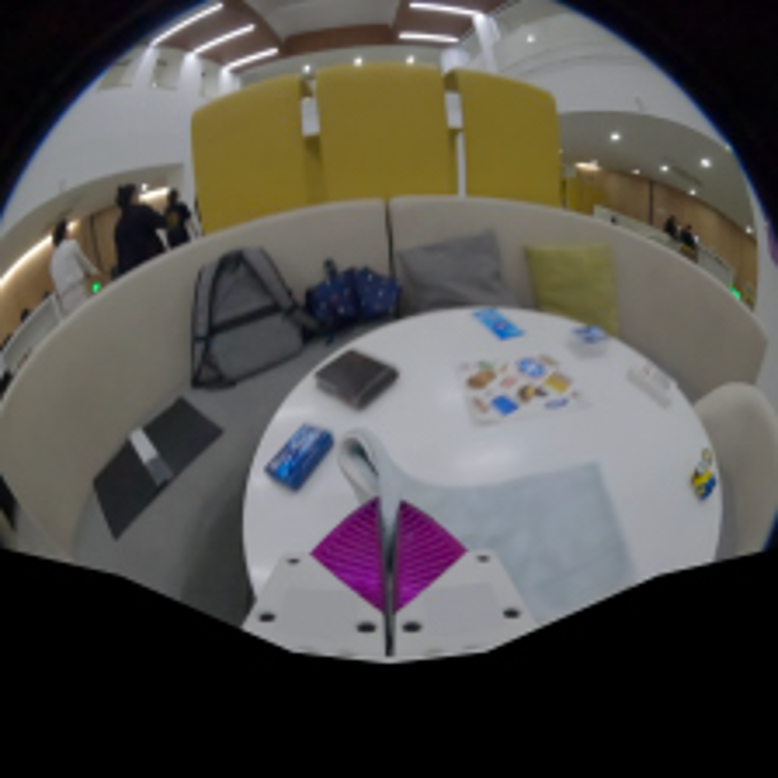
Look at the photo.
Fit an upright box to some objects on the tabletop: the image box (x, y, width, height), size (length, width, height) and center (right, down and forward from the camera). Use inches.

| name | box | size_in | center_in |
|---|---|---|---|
| blue tissue pack | [264, 424, 69, 66] | [3.6, 2.0, 0.9] | [-4.6, 3.6, 15.1] |

